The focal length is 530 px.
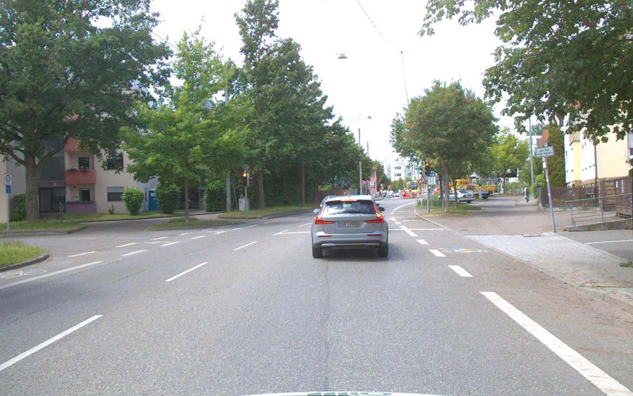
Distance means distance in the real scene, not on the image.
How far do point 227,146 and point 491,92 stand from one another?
2173 cm

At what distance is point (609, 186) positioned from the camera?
29.1m

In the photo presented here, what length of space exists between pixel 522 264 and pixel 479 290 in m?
3.79

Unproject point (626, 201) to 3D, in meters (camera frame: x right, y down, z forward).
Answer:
(12.34, 0.25, 21.55)

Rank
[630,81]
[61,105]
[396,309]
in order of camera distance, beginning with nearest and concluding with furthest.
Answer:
[396,309] < [630,81] < [61,105]

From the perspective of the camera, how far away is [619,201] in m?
23.1

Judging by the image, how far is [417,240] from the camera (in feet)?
56.2

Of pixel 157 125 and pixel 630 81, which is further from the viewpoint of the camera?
pixel 157 125

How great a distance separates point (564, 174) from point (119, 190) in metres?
39.4

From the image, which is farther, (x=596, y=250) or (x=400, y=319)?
(x=596, y=250)

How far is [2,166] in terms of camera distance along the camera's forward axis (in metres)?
40.7

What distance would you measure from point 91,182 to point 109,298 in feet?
137

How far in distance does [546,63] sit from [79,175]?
44593 millimetres

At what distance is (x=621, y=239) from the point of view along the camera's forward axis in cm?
1538

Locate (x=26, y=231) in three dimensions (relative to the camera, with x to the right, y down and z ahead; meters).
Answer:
(-15.92, 1.91, 28.71)

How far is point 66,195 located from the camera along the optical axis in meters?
47.0

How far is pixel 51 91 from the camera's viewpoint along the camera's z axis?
30637 mm

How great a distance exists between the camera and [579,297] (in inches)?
326

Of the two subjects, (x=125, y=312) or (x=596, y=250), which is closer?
(x=125, y=312)

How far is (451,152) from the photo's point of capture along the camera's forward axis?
1231 inches

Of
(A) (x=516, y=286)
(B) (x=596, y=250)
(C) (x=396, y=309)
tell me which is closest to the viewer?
(C) (x=396, y=309)

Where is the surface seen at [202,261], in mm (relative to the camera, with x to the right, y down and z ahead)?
(-3083, 1630, 13724)

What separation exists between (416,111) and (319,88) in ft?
85.0
